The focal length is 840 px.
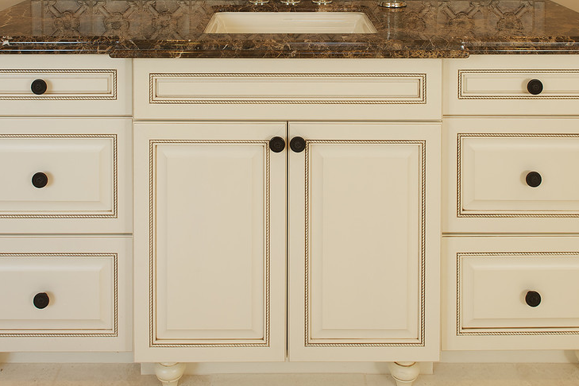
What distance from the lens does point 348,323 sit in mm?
1942

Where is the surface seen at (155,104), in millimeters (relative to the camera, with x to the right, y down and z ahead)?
(-293, -194, 1825)

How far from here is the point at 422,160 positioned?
186 centimetres

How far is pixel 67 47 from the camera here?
1812 mm

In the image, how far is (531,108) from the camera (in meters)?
1.88

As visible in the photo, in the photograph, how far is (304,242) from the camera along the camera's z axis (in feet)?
6.24

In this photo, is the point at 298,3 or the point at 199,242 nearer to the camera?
the point at 199,242

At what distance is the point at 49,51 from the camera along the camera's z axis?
1.81 meters

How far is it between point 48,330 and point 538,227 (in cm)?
117

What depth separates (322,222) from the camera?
6.22ft

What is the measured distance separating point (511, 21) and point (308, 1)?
62cm

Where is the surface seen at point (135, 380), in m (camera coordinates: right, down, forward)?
(-0.38, 0.46, 2.06)

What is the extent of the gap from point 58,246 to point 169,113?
1.37 feet

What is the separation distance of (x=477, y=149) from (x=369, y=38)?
358 mm

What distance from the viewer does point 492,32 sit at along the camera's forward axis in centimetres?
188

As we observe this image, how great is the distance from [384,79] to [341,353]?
2.09 ft

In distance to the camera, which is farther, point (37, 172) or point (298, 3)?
point (298, 3)

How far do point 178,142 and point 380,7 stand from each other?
31.5 inches

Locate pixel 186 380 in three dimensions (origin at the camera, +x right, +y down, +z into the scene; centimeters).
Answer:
(-25, 46, 206)

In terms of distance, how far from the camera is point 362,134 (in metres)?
1.84

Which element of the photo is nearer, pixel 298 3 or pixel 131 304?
pixel 131 304
